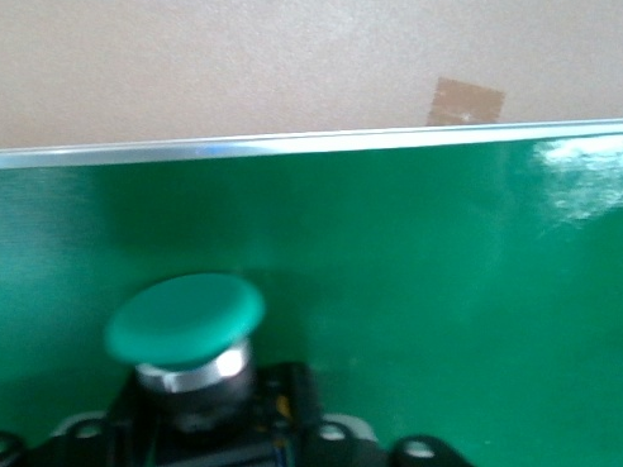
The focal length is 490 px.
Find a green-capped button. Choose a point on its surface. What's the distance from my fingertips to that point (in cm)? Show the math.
Where the fingertips would meet: at (227, 394), depth ≈ 16.4 cm
Green-capped button: at (179, 322), depth ≈ 13.3 cm
Ahead = object depth - fingertip depth = 13.3 - 16.4 = -3.1 cm
Right of the fingertips ≈ -1.1 cm
Down from the fingertips ≈ -3.1 cm
Total distance = sqrt(ahead^2 + right^2 + down^2) = sqrt((-3.1)^2 + (-1.1)^2 + (-3.1)^2) = 4.5 cm
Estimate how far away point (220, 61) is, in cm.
19.2
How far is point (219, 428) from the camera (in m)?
0.13
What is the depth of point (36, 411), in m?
0.16
